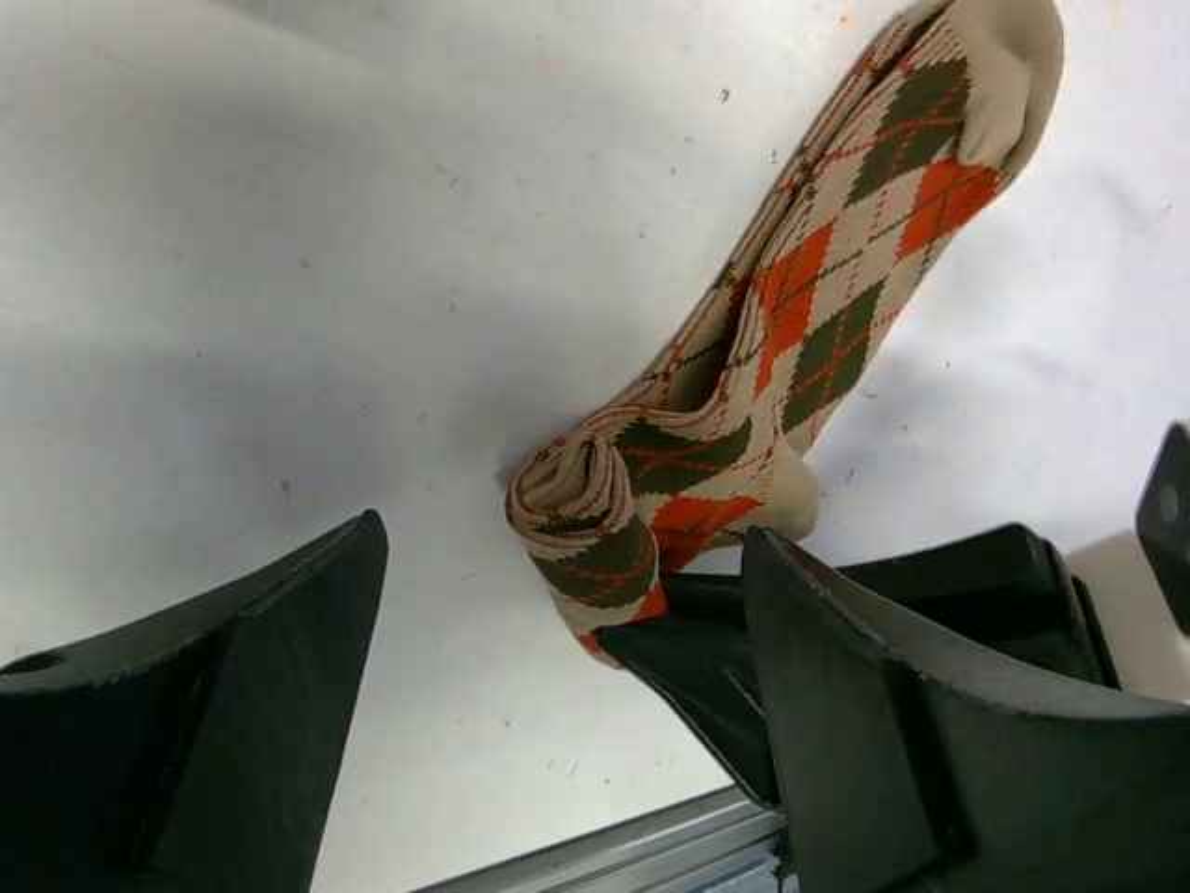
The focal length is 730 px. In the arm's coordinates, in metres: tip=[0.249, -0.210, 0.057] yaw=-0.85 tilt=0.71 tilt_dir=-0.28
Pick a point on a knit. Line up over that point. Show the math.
Knit: pixel (936, 119)
Going straight down, the gripper lands at: (454, 439)
Offset right in the picture ≈ 0.152 m
Offset up in the picture ≈ 0.070 m
Picture right, in the arm's axes = (cos(yaw), sin(yaw)) = (cos(-0.85), sin(-0.85)) = (0.660, -0.751)
Picture up, in the arm's axes = (-sin(yaw), cos(yaw)) = (0.751, 0.660)
Move = offset right × picture right + offset up × picture up = 0.152 × (0.660, -0.751) + 0.070 × (0.751, 0.660) = (0.153, -0.068) m
Goal = tip + move = (0.249, -0.210) + (0.153, -0.068) = (0.402, -0.278) m
Length of the move = √(0.153² + (-0.068)²) = 0.167 m
Lined up to begin with (within 0.02 m)? 0.167 ≥ 0.02, so no
